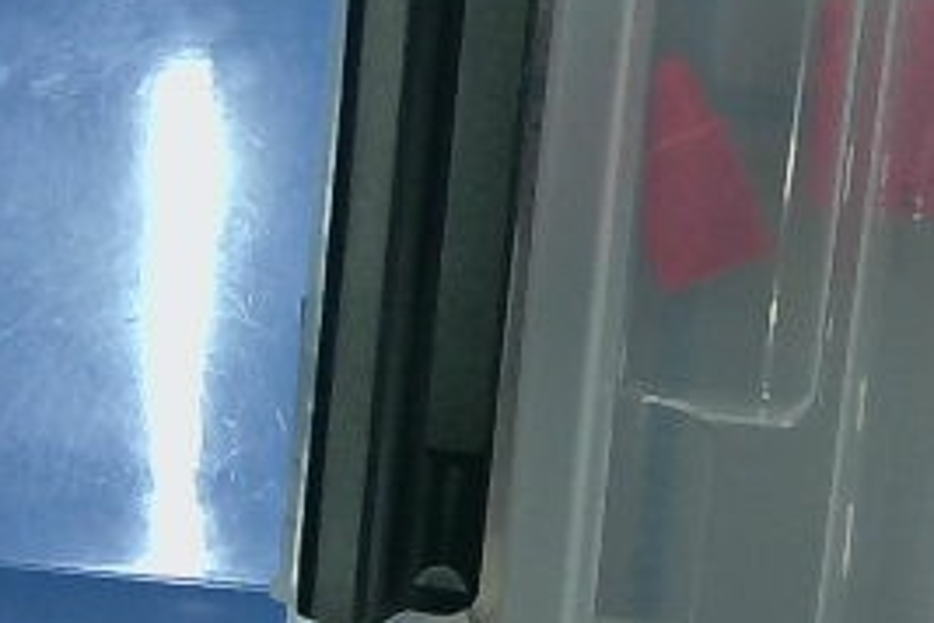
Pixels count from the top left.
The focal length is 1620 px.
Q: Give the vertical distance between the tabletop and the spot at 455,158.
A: roughly 17.0 cm
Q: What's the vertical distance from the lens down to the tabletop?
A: roughly 45.1 cm
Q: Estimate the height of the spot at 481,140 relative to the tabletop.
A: roughly 16.9 cm
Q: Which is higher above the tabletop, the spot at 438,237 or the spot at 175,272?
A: the spot at 438,237
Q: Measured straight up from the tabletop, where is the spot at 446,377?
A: roughly 17.0 cm
